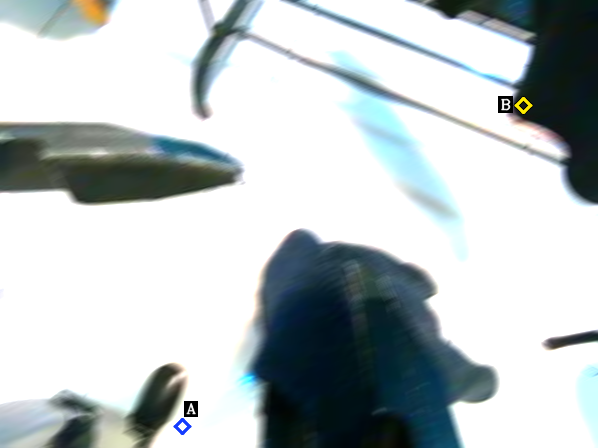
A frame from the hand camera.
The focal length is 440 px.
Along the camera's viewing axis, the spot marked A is 79 cm out.
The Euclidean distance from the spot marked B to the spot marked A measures 74 cm.
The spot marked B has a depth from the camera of 51 cm.
